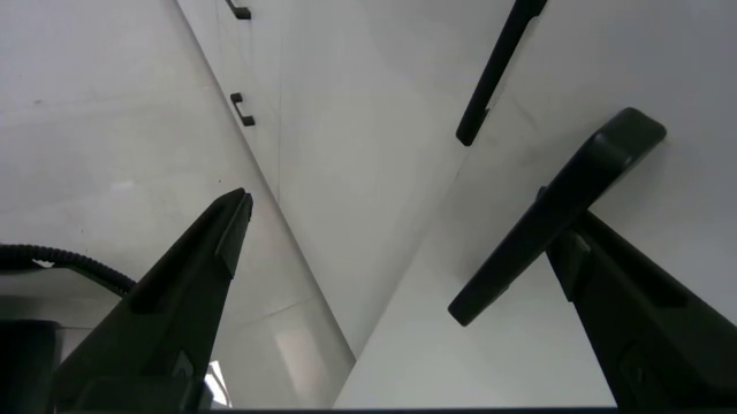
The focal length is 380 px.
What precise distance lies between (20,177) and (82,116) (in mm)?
159

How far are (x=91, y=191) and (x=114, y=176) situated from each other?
0.047 m

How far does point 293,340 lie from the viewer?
28.49 inches

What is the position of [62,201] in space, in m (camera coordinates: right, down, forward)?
(-0.562, -0.011, 0.700)

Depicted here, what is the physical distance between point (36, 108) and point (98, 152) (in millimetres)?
178

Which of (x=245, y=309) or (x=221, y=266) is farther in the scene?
(x=245, y=309)

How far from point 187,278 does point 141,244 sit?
29.27 inches

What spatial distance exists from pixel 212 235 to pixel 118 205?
0.757 metres

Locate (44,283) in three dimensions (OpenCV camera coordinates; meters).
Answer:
(-0.389, 0.093, 0.457)

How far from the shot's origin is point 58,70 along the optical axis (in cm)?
79.5

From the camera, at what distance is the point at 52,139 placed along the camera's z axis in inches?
28.88

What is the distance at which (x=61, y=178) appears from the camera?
0.709 meters

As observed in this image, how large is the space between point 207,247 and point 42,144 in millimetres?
879

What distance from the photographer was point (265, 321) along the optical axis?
0.724 metres

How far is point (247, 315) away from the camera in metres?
0.715

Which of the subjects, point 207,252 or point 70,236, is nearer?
point 207,252

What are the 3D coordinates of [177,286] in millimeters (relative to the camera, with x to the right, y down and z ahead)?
(-42, 18, 85)

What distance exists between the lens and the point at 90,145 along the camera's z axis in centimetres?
73.2

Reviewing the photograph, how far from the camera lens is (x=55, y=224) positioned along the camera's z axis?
0.682m

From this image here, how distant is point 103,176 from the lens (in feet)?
2.381
